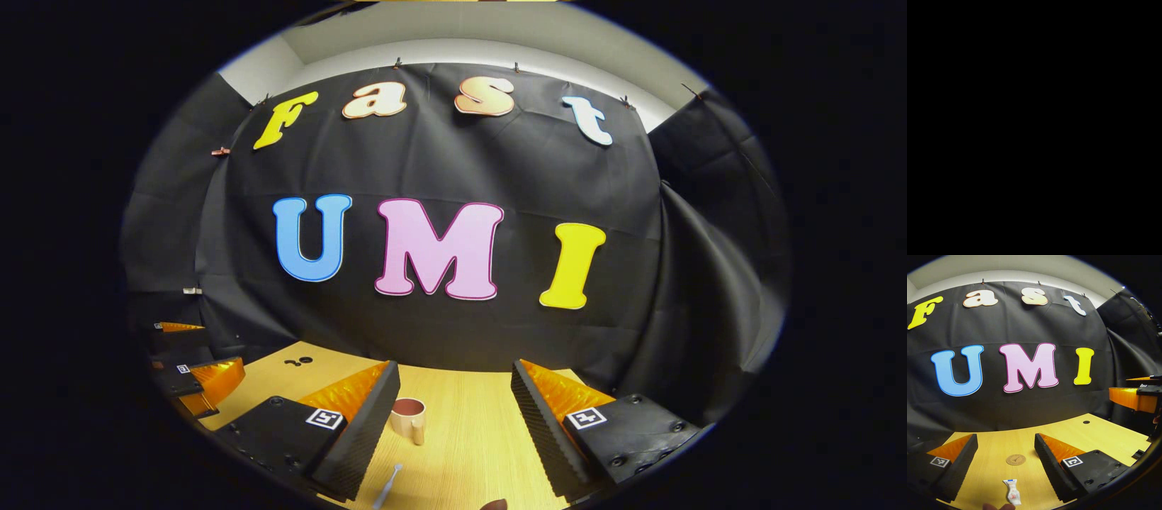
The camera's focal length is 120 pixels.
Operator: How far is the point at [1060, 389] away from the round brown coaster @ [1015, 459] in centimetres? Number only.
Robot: 54.1
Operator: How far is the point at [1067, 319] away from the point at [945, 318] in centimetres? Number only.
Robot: 83.3
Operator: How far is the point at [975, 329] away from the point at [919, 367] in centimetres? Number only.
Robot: 45.8
